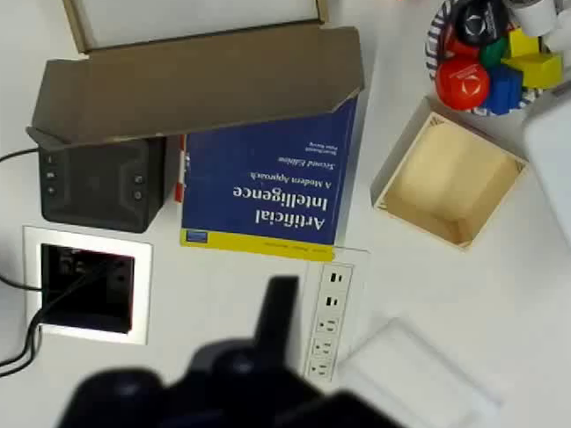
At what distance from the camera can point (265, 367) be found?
115 millimetres

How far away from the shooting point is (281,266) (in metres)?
0.849

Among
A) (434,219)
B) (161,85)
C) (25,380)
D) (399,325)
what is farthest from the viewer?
(25,380)

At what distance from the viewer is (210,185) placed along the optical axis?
0.763 meters

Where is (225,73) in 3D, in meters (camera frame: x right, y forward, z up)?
(-0.057, 0.648, 0.138)

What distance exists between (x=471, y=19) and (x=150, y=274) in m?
0.508

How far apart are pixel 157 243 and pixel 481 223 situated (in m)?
0.409

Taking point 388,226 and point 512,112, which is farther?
point 388,226

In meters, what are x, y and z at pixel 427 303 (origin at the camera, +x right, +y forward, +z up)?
(0.192, 0.856, -0.122)

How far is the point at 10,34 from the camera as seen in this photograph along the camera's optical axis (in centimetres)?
74.3

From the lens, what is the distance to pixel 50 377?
0.948 metres

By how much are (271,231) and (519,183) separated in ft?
0.978

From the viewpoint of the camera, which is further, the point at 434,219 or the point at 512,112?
the point at 434,219

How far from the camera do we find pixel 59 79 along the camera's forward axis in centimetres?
67.7

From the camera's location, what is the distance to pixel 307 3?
2.180 feet

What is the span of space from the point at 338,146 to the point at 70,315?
17.33 inches

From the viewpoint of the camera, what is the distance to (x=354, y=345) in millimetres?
893

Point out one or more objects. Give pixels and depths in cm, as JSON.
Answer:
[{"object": "book", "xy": [263, 173], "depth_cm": 75.2}, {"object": "striped bowl", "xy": [433, 51], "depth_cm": 69.0}]
